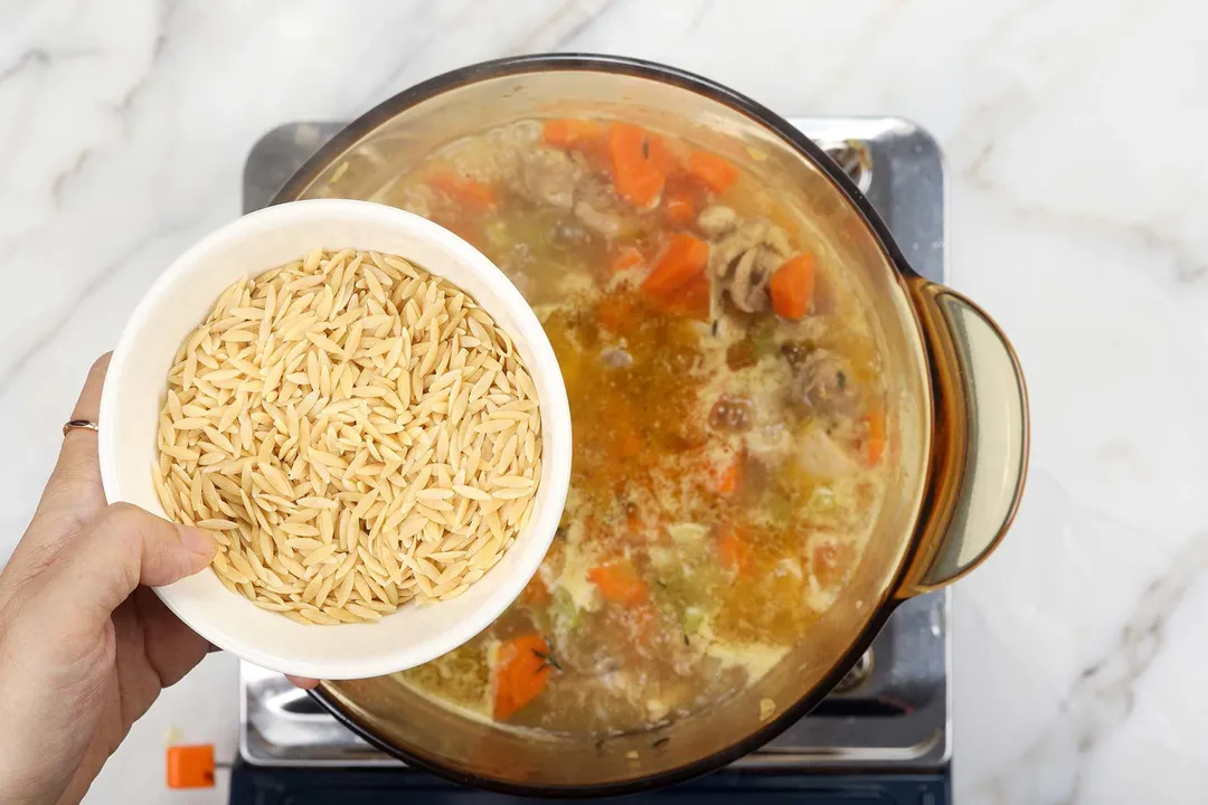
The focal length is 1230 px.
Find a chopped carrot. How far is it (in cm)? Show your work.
Position in the image: (519, 672)
Opposite edges: (500, 719), (535, 633)
Size in pixels = √((535 − 500)² + (719 − 633)²) = 93 px
Physical size ≈ 3.2 cm
Depth = focal length × physical size / size in pixels = 1230 × 3.2 / 93 = 42.3 cm
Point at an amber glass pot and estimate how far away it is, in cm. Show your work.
Position in the image: (922, 381)
Opposite edges: (650, 67), (783, 726)
Size in pixels = √((783 − 650)² + (726 − 67)²) = 672 px
Physical size ≈ 22.1 cm
Depth = focal length × physical size / size in pixels = 1230 × 22.1 / 672 = 40.5 cm
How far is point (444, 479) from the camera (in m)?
0.345
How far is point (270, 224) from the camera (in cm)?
34.0
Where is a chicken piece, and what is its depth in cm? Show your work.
Position in the image: (748, 263)
Opposite edges: (715, 316), (770, 221)
Size in pixels = √((770 − 715)² + (316 − 221)²) = 110 px
Physical size ≈ 3.7 cm
Depth = focal length × physical size / size in pixels = 1230 × 3.7 / 110 = 41.4 cm
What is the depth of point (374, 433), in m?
0.343
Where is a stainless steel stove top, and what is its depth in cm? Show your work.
Position in the image: (902, 654)
Opposite edges: (263, 765), (945, 263)
Size in pixels = √((945 − 263)² + (765 − 263)²) = 847 px
Physical size ≈ 31.2 cm
Depth = focal length × physical size / size in pixels = 1230 × 31.2 / 847 = 45.3 cm
